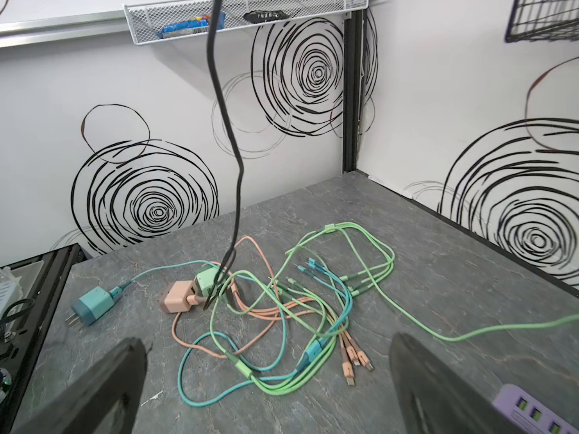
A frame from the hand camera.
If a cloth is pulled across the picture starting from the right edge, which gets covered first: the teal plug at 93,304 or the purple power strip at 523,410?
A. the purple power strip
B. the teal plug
A. the purple power strip
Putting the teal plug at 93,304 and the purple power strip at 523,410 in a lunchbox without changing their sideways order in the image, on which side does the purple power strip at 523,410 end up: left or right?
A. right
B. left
A. right
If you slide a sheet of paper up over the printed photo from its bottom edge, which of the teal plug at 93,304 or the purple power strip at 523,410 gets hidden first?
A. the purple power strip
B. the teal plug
A. the purple power strip
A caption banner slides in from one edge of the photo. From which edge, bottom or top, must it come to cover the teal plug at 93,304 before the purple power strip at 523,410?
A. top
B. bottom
A. top
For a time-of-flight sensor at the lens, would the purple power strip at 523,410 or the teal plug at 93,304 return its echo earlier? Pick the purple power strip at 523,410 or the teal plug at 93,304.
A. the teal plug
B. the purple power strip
B. the purple power strip
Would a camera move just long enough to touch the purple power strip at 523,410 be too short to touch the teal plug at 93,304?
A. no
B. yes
B. yes
